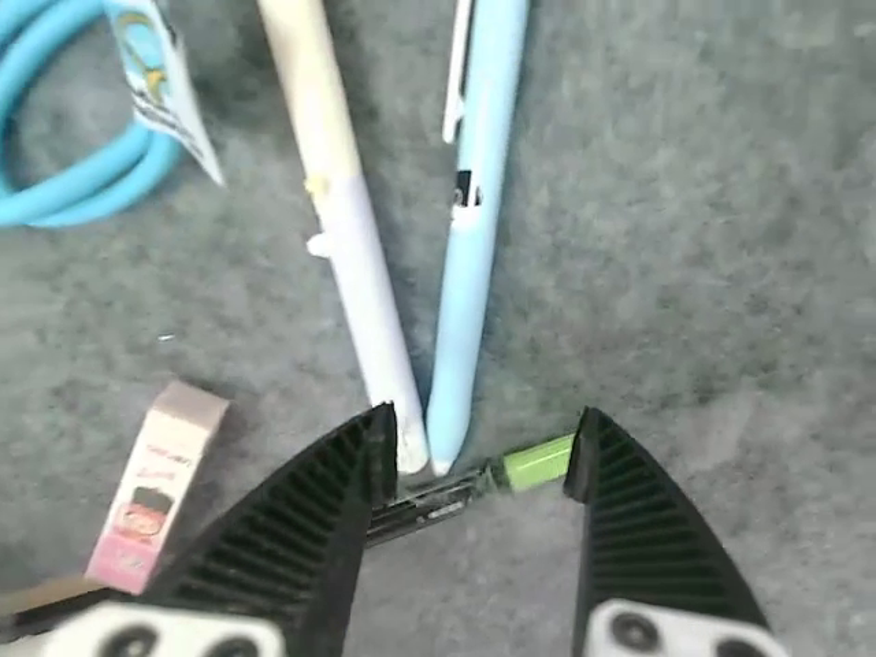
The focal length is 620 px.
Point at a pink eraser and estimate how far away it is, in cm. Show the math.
Position in the image: (148, 482)
Opposite edges: (108, 585), (197, 389)
Apparent size = √((197 − 108)² + (585 − 389)²) = 215 px
True size ≈ 5.9 cm
Distance = focal length × true size / apparent size = 620 × 5.9 / 215 = 17.0 cm
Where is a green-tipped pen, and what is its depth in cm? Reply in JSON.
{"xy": [535, 464], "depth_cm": 16.9}
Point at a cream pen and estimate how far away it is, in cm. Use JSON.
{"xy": [341, 233], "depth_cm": 14.5}
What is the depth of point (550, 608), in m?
0.20
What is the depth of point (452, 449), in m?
0.17
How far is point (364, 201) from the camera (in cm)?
14.4
